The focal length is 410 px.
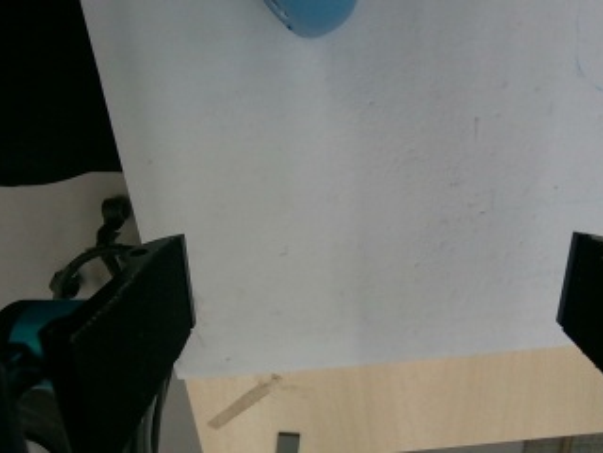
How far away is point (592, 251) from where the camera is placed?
8.4cm

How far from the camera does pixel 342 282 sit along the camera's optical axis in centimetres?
30.6

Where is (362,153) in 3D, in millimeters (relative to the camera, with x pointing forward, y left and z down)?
(273, -42, -49)

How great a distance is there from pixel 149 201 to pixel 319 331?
0.517 ft

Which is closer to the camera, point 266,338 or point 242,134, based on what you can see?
point 242,134

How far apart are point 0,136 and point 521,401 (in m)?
0.50

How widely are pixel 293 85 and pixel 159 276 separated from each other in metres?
0.20

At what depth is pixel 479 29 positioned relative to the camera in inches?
9.64

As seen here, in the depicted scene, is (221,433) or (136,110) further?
(221,433)

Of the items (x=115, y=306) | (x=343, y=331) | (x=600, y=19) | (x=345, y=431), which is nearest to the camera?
(x=115, y=306)

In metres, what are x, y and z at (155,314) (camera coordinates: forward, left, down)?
(0.084, 0.029, 0.017)

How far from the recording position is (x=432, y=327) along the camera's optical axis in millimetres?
316

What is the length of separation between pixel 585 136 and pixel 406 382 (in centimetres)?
23.7

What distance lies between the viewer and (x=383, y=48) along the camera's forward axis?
251 millimetres

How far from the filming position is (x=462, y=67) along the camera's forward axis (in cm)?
25.3

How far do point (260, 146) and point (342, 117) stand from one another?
57 millimetres

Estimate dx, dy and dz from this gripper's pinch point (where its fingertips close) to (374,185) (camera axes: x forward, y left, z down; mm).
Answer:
(169, -33, -34)

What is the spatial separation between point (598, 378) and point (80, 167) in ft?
1.64

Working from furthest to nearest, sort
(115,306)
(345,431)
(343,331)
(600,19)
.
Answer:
(345,431) > (343,331) > (600,19) > (115,306)

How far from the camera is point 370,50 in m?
0.25

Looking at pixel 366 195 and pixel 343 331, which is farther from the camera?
pixel 343 331

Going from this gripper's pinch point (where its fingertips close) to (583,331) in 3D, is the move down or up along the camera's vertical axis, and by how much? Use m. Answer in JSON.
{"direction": "down", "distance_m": 0.017}

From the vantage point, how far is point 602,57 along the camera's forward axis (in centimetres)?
24.7

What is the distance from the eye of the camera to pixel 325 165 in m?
0.28

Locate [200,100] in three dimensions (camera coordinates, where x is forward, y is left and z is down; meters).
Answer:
(0.267, 0.064, -0.080)

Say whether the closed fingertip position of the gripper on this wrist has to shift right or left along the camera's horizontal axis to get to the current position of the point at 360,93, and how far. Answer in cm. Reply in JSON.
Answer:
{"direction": "right", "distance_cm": 2.1}

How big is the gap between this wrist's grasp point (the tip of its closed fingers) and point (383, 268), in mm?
196
